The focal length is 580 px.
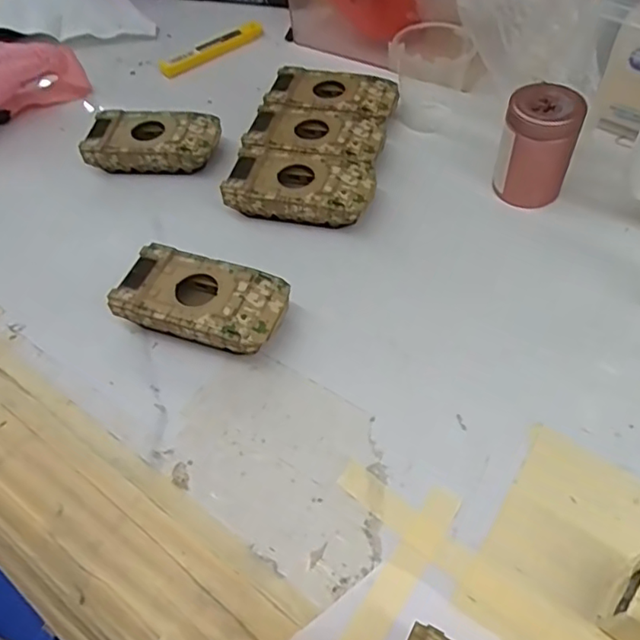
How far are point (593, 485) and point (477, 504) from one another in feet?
0.18

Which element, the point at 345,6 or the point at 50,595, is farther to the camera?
the point at 345,6

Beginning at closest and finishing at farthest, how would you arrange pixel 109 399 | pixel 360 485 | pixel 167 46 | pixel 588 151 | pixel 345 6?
pixel 360 485 → pixel 109 399 → pixel 588 151 → pixel 345 6 → pixel 167 46

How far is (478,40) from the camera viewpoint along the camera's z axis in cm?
40.1

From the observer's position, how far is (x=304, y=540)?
270mm

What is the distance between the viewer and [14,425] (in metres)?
0.31

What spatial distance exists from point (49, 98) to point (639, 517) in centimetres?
52.9

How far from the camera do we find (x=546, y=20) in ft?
1.32

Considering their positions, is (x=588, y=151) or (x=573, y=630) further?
(x=588, y=151)

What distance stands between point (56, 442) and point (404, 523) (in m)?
0.18

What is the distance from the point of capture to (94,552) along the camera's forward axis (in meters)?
0.27

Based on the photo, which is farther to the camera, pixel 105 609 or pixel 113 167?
pixel 113 167

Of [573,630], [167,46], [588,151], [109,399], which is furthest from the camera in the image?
[167,46]

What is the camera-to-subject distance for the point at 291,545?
269 millimetres

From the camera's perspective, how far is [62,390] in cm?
32.8

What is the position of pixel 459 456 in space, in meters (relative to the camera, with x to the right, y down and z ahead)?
(0.069, 0.068, 0.290)

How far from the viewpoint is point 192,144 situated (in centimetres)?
42.0

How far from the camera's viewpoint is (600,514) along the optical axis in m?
0.27

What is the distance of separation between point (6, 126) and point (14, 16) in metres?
0.14

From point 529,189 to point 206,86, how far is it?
0.30m

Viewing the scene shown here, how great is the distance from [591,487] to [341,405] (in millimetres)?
127

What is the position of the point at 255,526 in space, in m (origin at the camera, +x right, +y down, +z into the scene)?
(-0.031, 0.098, 0.275)

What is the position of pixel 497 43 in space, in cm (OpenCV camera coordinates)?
(11.9, -18.6, 39.4)
